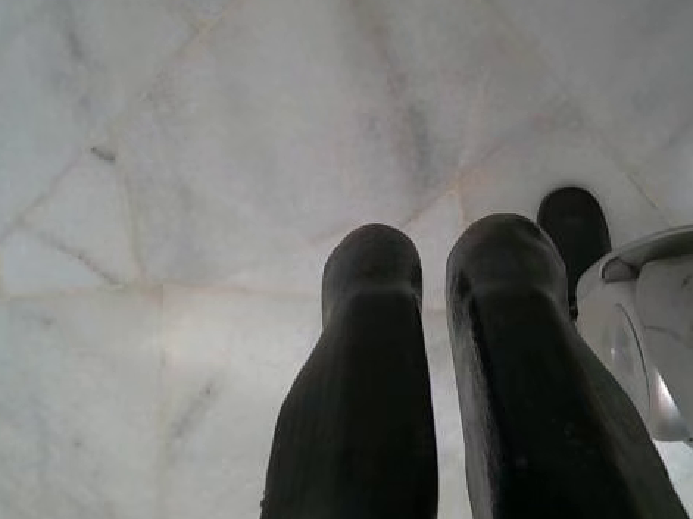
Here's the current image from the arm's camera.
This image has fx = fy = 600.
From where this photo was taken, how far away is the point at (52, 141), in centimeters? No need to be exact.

70 centimeters

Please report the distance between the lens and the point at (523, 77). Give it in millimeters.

574 millimeters

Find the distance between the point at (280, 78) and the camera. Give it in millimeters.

629 millimeters

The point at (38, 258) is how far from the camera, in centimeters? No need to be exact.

73 centimeters

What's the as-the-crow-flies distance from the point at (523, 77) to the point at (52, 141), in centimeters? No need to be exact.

53 centimeters

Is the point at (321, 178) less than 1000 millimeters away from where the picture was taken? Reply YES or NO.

YES

